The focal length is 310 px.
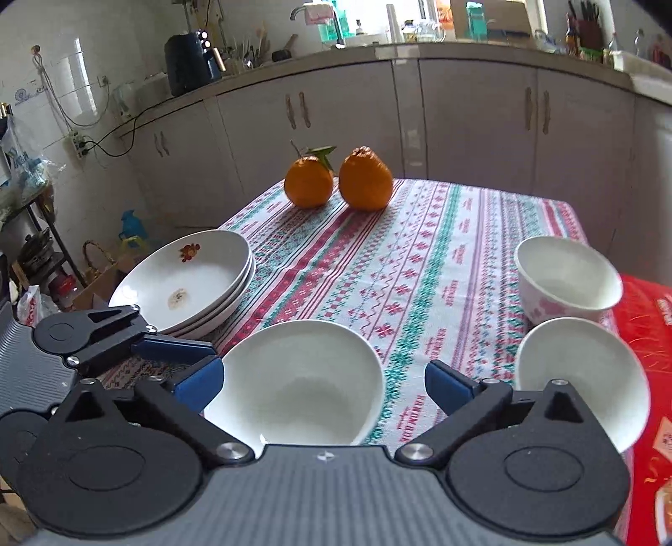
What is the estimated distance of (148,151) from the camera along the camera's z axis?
145.5 cm

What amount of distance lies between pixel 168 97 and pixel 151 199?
689 mm

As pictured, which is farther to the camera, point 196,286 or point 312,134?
point 312,134

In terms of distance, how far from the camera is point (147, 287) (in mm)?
357

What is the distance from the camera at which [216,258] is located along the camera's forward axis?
1.235ft

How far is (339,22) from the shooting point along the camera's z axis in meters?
1.050

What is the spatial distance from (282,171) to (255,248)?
3.063ft

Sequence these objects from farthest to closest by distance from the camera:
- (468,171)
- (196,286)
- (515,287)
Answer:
(468,171), (196,286), (515,287)

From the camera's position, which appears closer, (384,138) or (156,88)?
(384,138)

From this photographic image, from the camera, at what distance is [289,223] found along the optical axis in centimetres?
46.9

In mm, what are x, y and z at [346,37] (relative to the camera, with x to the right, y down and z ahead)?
(103, -1207, 1147)

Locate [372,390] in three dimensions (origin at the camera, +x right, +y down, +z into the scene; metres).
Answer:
(0.028, 0.061, 0.179)

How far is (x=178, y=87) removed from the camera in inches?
44.33

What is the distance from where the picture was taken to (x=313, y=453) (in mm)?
56

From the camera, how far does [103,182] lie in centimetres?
143.6

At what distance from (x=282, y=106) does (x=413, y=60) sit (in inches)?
20.57

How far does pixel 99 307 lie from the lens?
85.6 cm

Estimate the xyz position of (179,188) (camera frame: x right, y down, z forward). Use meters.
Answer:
(-0.813, -0.558, 1.557)

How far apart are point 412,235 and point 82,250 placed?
1816 mm

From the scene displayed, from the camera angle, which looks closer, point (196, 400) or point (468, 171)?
point (196, 400)

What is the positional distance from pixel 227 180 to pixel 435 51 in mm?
1083

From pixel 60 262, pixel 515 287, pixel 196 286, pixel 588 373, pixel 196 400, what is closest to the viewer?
pixel 196 400

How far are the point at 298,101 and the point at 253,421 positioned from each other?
3.697ft
